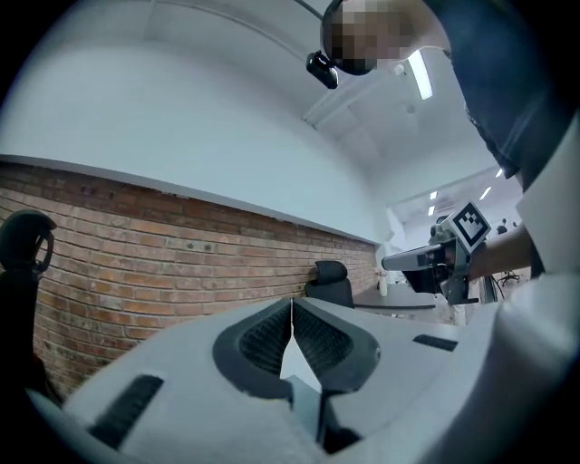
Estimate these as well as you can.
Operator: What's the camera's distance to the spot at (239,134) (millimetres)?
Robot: 733 millimetres
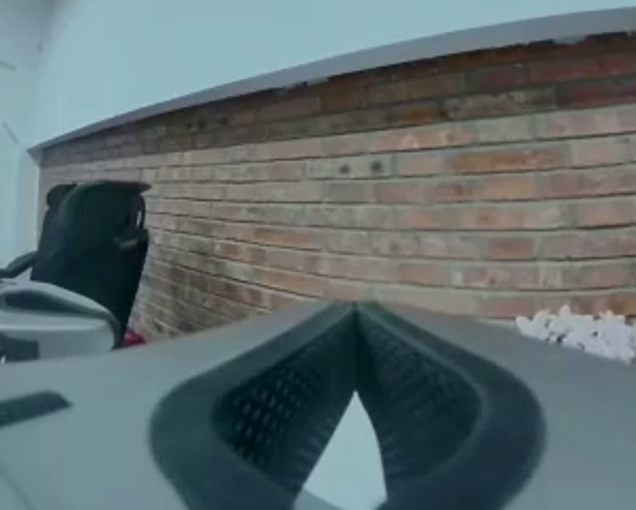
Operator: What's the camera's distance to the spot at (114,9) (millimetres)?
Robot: 1187 millimetres
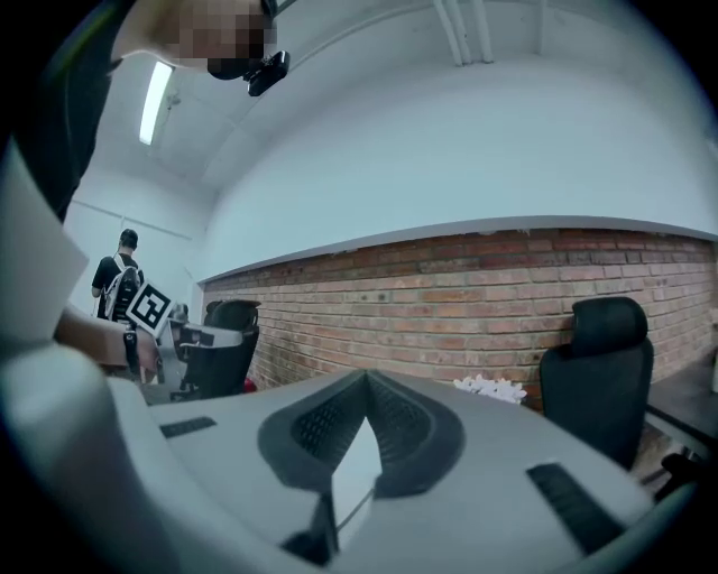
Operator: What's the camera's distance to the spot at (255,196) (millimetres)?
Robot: 1370 millimetres
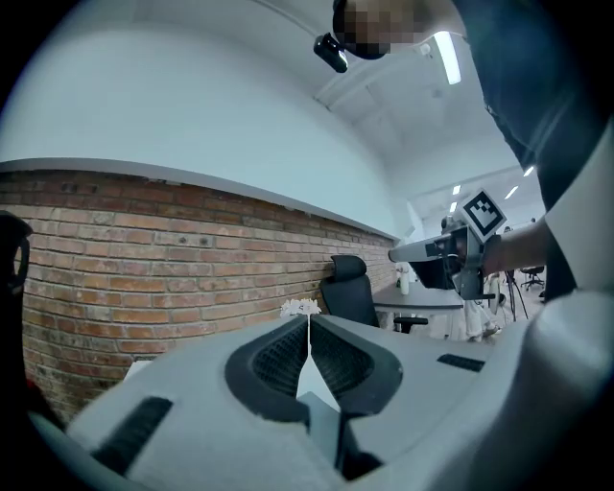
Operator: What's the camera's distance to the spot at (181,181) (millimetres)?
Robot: 446 millimetres
